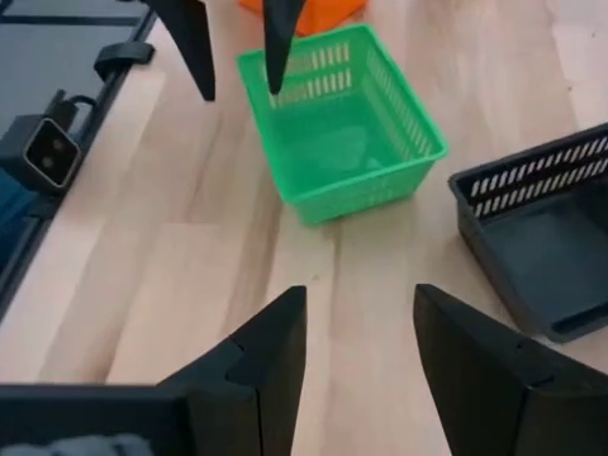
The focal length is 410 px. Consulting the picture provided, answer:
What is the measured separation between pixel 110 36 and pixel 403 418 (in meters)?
1.933

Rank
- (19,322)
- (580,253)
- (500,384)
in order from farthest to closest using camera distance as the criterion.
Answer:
(19,322) > (580,253) > (500,384)

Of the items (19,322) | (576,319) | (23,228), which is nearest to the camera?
(576,319)

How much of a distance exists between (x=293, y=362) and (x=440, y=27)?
16.39 inches

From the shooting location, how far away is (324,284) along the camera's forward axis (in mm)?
276

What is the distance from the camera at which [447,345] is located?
0.271 ft

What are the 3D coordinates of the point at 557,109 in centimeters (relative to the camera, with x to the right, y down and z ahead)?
(21.2, -9.9, 33.3)

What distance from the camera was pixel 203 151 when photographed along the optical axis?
350 mm

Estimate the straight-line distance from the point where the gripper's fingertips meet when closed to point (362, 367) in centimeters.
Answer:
15.3

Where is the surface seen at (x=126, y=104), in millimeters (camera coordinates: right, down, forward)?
(-167, -116, 391)

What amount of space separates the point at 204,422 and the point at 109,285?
0.933 feet

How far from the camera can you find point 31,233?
0.322 m

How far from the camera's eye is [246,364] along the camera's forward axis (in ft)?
0.211

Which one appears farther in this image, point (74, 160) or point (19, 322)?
point (74, 160)

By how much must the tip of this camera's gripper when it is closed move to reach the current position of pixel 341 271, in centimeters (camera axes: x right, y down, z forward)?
(1.1, 1.1, 17.0)

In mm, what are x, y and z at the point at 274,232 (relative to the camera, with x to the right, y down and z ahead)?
(-21, 3, 301)

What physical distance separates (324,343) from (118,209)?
194 mm

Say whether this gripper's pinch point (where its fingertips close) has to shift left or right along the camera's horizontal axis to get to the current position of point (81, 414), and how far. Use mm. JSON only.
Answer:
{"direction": "left", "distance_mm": 34}

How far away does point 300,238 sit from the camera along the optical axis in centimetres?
29.6

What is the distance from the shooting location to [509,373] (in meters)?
0.061

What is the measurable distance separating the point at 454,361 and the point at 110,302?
264 mm

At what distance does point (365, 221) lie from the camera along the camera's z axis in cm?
29.8

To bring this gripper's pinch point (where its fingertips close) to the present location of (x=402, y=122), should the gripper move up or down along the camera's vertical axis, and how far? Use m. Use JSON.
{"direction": "up", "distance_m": 0.096}

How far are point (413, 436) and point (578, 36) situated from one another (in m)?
0.389

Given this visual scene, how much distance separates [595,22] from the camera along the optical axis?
0.383 meters

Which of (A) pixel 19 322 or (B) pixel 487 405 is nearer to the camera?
(B) pixel 487 405

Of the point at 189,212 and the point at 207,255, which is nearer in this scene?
the point at 207,255
